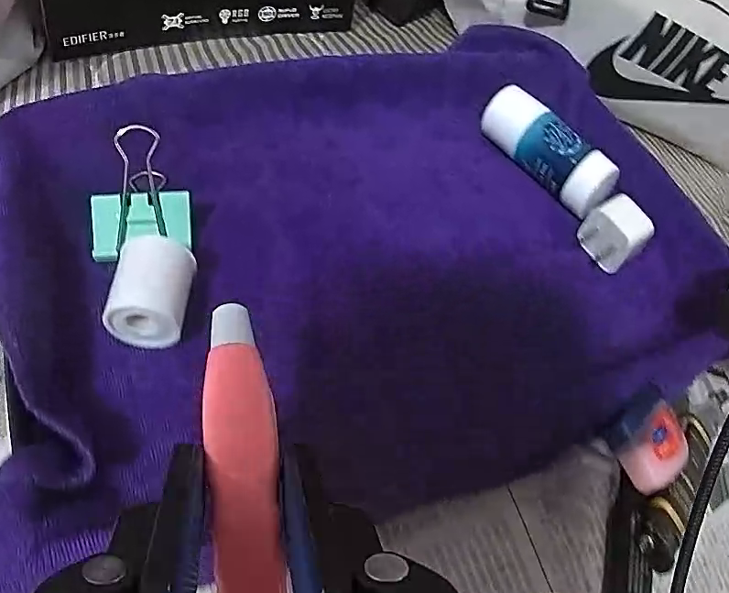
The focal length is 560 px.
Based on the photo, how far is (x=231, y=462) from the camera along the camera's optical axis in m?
0.111

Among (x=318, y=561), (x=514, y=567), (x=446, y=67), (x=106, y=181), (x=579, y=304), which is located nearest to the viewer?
(x=318, y=561)

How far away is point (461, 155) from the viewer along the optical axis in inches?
11.83

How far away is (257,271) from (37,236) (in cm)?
9.1

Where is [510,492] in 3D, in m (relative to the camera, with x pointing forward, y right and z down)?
(0.198, 0.057, 0.072)

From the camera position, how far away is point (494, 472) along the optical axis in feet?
0.650

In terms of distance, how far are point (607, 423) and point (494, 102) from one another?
18.1 centimetres

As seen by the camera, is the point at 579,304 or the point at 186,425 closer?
the point at 186,425

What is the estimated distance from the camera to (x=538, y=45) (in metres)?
0.327

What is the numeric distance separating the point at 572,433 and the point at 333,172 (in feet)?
0.532

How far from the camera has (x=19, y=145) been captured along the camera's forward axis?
206 millimetres

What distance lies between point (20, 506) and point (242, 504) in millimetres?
69

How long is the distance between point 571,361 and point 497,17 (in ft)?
0.762

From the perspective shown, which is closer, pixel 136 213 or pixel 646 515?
pixel 646 515

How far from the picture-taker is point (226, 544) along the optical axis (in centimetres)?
10.1

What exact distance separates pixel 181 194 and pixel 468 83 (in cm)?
18.7

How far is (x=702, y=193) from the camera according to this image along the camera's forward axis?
14.13 inches

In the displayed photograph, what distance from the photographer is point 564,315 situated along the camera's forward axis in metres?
0.248

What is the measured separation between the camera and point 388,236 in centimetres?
25.2

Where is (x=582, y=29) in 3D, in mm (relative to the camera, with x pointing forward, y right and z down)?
(322, 151, -171)

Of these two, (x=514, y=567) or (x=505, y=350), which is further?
(x=505, y=350)

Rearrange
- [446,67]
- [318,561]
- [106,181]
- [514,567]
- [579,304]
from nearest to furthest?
[318,561] → [514,567] → [106,181] → [579,304] → [446,67]

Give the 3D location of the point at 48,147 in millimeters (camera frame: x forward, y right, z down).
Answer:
(219, -139, -70)
